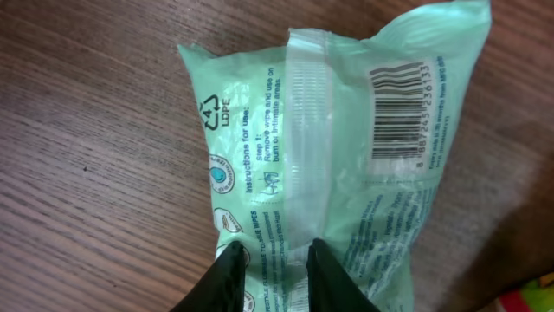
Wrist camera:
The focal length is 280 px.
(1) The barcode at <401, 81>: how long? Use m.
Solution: 0.029 m
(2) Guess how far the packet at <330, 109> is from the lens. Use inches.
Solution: 3.0 in
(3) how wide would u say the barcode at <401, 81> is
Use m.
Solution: 0.016 m
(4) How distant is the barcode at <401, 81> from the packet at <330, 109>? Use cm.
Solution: 2.1 cm
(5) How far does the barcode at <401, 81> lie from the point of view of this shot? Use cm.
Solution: 7.5 cm
